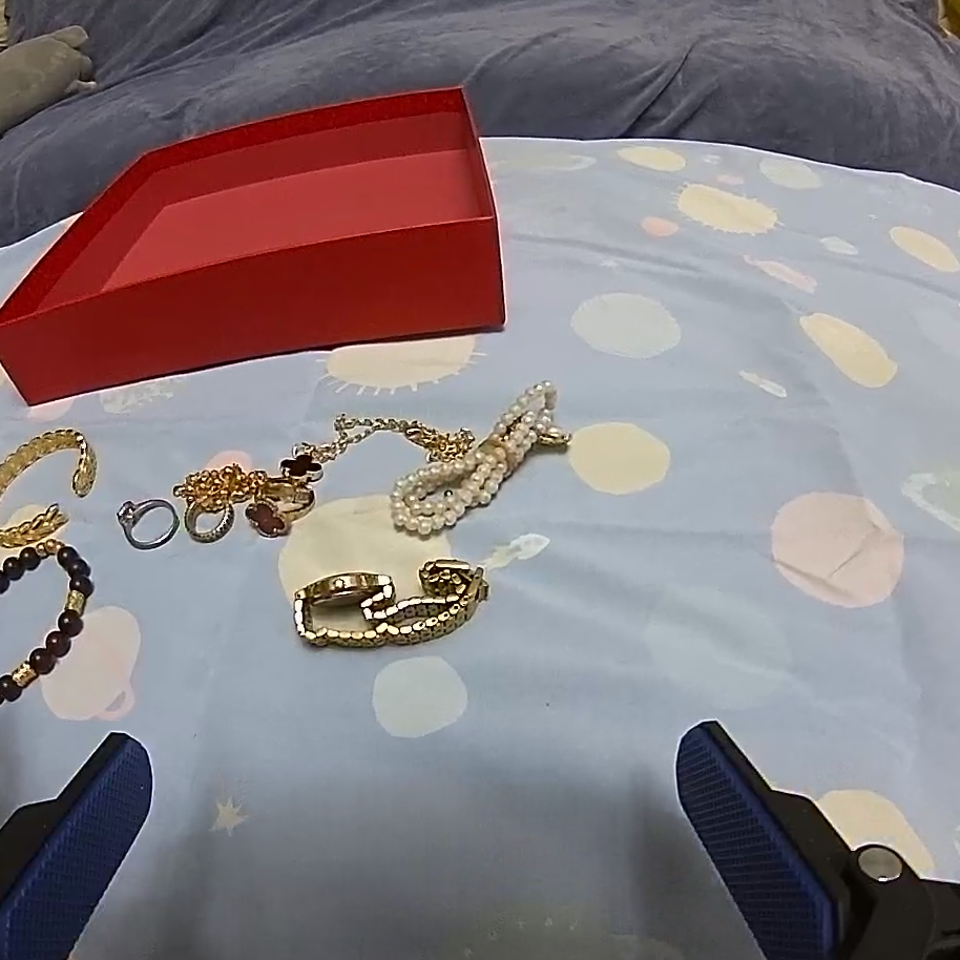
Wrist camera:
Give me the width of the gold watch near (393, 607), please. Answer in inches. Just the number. 0.8
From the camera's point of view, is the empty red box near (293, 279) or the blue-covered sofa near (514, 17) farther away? blue-covered sofa
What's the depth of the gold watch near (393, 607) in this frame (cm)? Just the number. 17.7
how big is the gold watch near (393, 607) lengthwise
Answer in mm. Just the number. 54
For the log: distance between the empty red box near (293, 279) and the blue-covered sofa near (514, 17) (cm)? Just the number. 90.9
